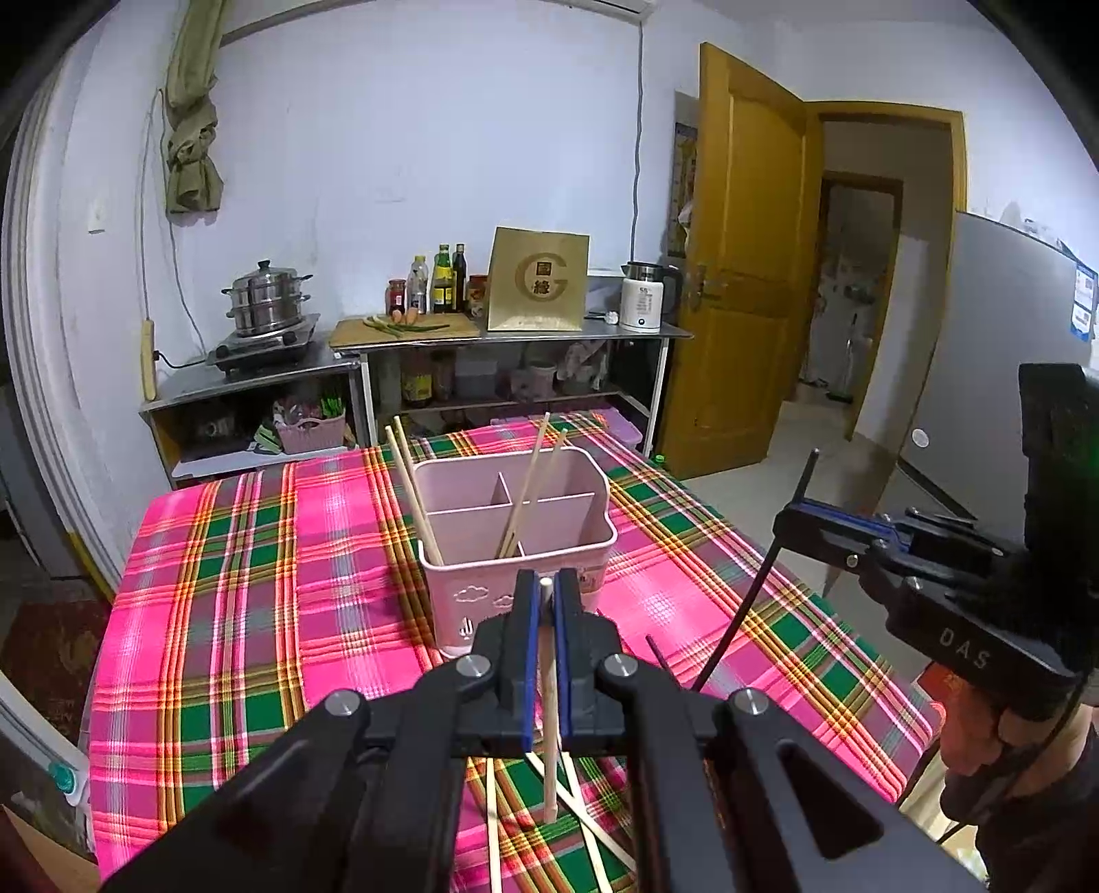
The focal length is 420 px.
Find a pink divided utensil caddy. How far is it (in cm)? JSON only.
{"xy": [467, 494], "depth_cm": 35.9}
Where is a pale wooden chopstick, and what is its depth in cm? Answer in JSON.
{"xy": [425, 532], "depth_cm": 29.3}
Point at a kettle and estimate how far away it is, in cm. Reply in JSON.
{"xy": [643, 286], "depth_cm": 125.7}
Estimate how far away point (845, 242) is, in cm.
258.1
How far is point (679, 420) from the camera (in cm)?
166.7
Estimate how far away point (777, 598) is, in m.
0.39
